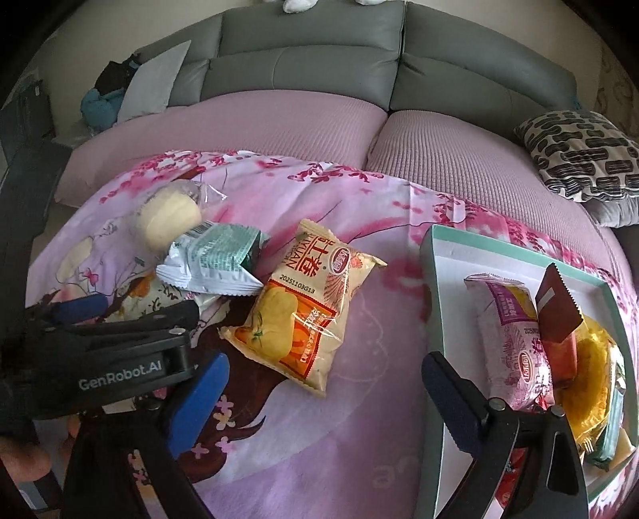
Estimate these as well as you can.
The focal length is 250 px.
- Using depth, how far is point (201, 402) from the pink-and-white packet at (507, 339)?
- Taking depth into account, point (201, 402) and the pink-and-white packet at (507, 339) are 0.158 meters apart.
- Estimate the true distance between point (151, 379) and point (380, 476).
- The vector from point (151, 379) to point (380, 476) has a length of 0.119 meters.
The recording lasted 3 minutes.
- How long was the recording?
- The recording lasted 3 minutes.
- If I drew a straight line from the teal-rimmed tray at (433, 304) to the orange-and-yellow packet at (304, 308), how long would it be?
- The teal-rimmed tray at (433, 304) and the orange-and-yellow packet at (304, 308) are 0.077 meters apart.
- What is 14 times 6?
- It's 84.
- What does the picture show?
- Black gripper jaws reach over a pink patterned cloth with wrapped snacks and a tray of packets, with a sofa behind.
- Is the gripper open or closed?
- The gripper is open.
